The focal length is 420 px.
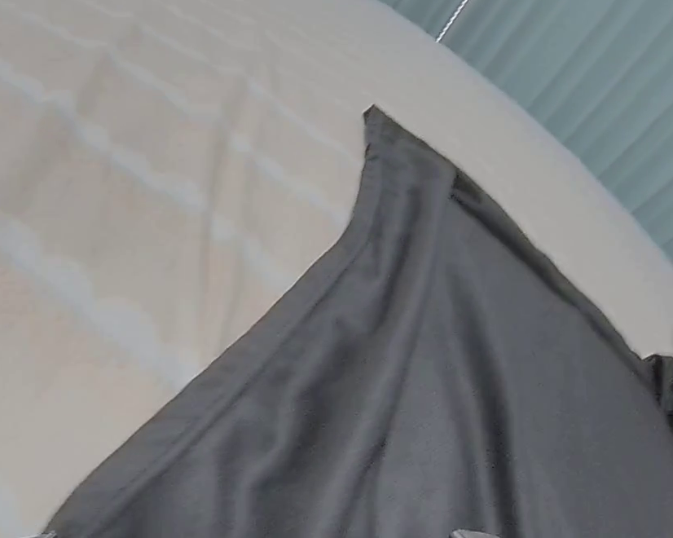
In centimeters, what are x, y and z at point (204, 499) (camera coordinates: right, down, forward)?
(-3.8, 6.8, 10.9)

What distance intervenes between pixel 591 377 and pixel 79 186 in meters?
0.38

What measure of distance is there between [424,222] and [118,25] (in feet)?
0.91

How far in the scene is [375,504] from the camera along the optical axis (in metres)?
0.14

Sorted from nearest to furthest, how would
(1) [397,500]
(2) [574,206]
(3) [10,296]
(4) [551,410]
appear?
(3) [10,296] → (1) [397,500] → (4) [551,410] → (2) [574,206]

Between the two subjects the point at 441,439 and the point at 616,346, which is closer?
the point at 441,439

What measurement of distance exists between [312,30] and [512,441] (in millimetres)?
532

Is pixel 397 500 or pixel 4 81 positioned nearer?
pixel 397 500

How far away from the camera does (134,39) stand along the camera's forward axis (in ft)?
0.93

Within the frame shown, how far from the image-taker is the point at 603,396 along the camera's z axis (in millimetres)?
312

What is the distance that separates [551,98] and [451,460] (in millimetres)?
1645

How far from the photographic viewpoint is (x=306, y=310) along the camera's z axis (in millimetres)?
189

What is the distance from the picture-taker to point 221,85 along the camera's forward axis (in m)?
0.29

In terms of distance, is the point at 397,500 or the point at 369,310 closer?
the point at 397,500

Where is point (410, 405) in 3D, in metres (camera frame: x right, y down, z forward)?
(0.034, 0.060, 0.183)

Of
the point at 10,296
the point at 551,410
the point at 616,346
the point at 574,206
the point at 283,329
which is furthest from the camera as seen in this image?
the point at 574,206

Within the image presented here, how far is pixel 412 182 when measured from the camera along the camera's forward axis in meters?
0.32

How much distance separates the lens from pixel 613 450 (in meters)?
0.27

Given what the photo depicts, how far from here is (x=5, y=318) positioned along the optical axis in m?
0.12

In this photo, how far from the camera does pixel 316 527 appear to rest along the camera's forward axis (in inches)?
4.67

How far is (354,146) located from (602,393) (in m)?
0.28

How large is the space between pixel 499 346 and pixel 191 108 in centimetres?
24.2

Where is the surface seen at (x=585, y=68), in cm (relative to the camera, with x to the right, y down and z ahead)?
(88.7, -71.5, 137.4)
